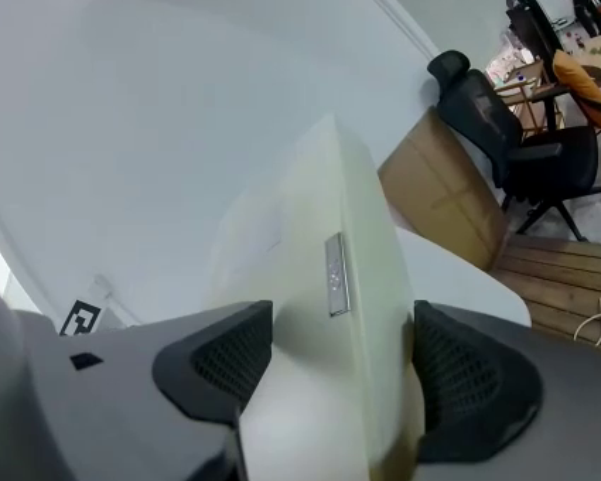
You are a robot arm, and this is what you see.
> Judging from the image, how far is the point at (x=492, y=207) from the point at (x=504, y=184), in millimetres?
215
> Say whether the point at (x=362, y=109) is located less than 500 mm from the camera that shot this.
No
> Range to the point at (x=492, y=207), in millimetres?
981
